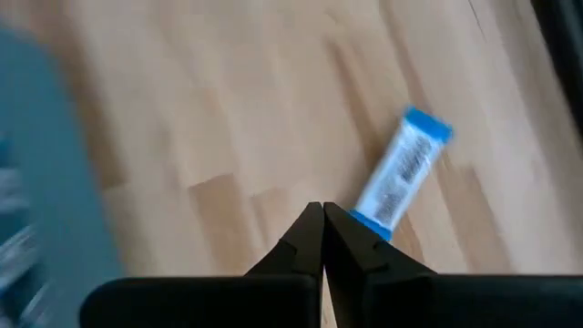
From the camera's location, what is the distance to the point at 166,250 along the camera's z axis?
231mm

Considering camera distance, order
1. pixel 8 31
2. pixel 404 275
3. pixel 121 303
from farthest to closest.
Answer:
pixel 8 31
pixel 404 275
pixel 121 303

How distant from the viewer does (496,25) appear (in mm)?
205

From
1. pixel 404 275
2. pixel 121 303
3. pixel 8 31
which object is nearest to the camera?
pixel 121 303

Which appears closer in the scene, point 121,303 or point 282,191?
point 121,303

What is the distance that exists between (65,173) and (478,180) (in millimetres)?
287

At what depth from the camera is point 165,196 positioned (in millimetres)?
231

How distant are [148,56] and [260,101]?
0.097 m

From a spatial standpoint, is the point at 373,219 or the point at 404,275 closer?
the point at 404,275

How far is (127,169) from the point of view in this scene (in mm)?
233

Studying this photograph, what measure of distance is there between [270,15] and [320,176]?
12.6cm

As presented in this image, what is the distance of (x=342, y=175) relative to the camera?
8.58 inches

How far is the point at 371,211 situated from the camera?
0.208 m

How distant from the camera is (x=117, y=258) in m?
0.225

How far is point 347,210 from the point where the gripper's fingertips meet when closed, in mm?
113

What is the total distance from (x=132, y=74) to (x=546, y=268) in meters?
0.338

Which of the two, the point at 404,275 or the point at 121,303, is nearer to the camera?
the point at 121,303

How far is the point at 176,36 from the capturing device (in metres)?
0.228

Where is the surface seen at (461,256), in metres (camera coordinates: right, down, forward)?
(0.118, 0.066, 0.211)

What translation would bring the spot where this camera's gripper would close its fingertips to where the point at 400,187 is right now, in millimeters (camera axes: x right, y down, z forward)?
(61, -2, 97)

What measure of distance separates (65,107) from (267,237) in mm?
181

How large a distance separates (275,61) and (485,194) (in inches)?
7.08

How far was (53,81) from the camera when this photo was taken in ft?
0.710

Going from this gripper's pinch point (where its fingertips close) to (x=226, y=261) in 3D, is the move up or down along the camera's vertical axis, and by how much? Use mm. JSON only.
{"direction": "down", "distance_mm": 57}

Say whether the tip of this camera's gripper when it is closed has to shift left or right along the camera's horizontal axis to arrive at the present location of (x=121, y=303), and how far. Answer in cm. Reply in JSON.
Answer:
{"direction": "left", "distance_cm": 3.2}

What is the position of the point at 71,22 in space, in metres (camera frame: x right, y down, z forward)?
(-0.181, -0.114, 0.235)

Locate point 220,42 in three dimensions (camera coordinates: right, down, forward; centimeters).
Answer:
(-5.8, -9.3, 22.4)
